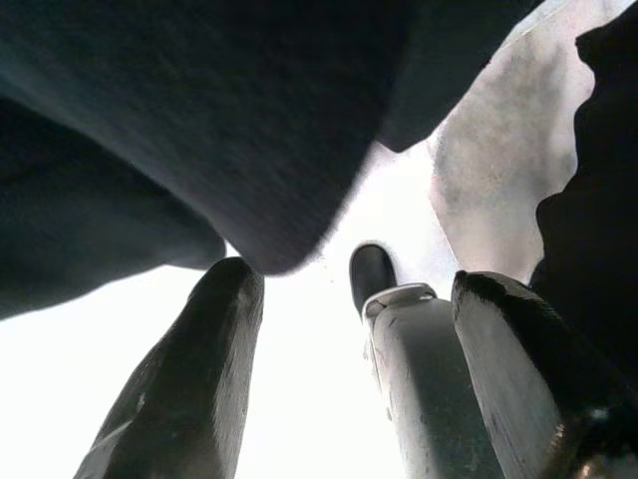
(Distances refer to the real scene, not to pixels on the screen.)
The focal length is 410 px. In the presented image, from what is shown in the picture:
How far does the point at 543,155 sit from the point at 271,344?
52.4cm

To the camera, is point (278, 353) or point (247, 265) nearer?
point (247, 265)

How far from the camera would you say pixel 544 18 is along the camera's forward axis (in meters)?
0.623

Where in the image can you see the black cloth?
(199, 129)

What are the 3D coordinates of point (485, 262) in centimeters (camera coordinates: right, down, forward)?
(25.7, 3.6, 63.5)

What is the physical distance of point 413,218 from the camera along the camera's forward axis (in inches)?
24.95

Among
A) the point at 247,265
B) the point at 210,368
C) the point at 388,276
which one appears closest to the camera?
the point at 210,368

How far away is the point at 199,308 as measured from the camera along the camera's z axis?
71 mm

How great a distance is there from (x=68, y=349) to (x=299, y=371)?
1.278ft

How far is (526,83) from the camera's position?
626mm

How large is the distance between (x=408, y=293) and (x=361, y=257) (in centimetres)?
31.2

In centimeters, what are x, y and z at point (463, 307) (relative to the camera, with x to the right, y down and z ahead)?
(3.4, 1.6, 9.6)

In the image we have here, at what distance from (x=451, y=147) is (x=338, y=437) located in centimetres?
49.9

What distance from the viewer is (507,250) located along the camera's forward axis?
2.078 ft

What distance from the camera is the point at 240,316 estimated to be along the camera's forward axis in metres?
0.073

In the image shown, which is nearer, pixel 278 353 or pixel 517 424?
pixel 517 424

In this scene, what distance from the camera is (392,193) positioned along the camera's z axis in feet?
2.075

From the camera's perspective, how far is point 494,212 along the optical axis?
63.1 cm
